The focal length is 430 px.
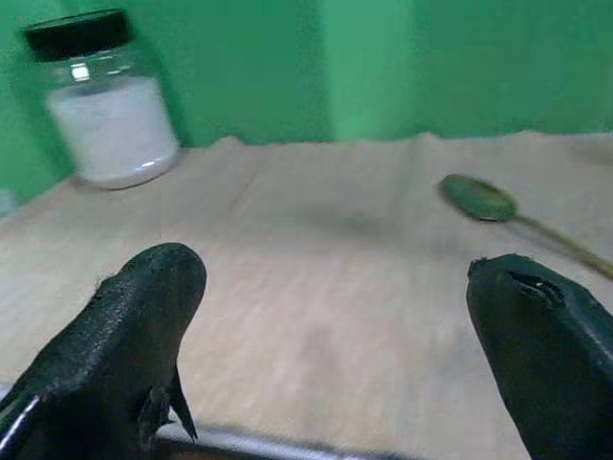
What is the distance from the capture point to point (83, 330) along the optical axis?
0.064m

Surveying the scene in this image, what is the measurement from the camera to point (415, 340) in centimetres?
23.1

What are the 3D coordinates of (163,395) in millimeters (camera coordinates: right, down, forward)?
(-26, 31, 78)

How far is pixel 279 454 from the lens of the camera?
0.628ft

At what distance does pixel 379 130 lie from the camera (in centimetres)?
43.2

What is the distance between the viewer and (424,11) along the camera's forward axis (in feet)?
1.202

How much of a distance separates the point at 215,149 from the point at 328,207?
185 mm

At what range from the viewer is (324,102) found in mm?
429

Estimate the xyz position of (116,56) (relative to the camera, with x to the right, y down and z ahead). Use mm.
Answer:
(-173, -158, 388)

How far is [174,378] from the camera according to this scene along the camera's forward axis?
92 millimetres

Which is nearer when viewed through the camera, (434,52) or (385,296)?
(385,296)

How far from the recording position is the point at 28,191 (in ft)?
1.372

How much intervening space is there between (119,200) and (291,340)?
0.821ft

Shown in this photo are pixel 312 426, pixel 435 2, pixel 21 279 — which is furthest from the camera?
pixel 435 2

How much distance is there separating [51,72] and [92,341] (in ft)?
1.315

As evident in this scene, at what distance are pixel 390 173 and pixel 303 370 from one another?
0.212 meters

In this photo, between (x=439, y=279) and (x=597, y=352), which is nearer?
(x=597, y=352)

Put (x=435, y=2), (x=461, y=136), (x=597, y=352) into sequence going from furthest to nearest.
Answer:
(x=461, y=136) > (x=435, y=2) > (x=597, y=352)

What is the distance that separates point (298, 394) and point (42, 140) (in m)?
0.378

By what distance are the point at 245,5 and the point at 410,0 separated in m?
0.148

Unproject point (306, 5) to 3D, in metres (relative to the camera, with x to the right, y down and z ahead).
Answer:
(0.000, -0.201, 0.385)

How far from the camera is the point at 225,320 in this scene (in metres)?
0.258

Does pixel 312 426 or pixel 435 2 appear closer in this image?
pixel 312 426
